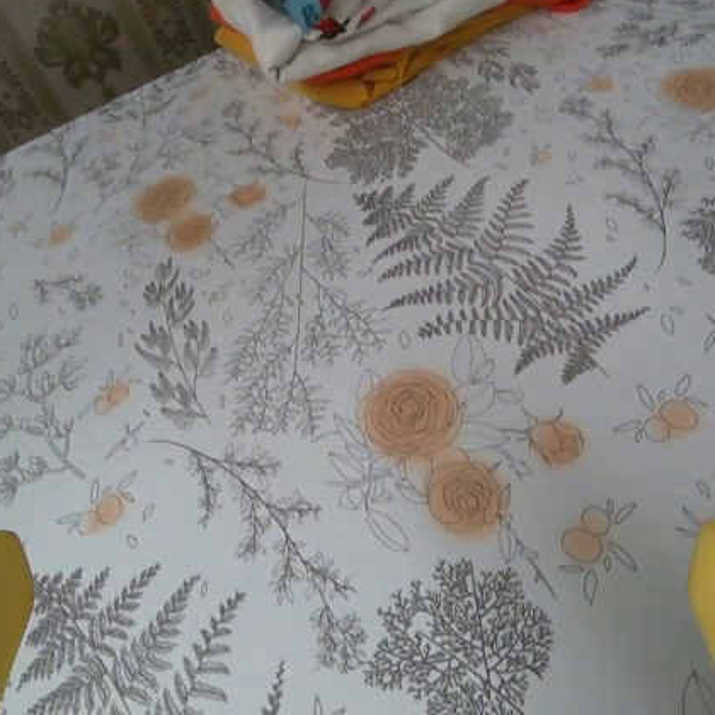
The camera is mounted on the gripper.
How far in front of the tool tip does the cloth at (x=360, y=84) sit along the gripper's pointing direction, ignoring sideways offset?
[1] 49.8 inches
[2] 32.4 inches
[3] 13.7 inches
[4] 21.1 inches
[3] 13.7 inches
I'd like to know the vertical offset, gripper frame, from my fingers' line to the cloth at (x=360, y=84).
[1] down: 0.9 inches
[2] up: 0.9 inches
[2] up: 0.9 inches
